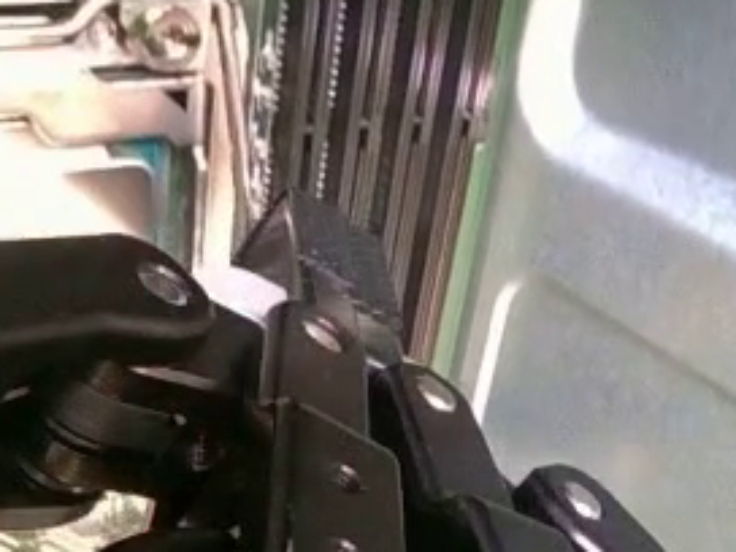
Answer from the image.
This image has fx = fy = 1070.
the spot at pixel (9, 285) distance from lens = 3.6 inches
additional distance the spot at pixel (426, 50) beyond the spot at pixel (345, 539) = 3.4 inches
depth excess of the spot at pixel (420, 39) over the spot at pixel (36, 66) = 1.5 inches
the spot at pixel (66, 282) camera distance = 3.8 inches
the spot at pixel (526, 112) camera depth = 7.4 inches
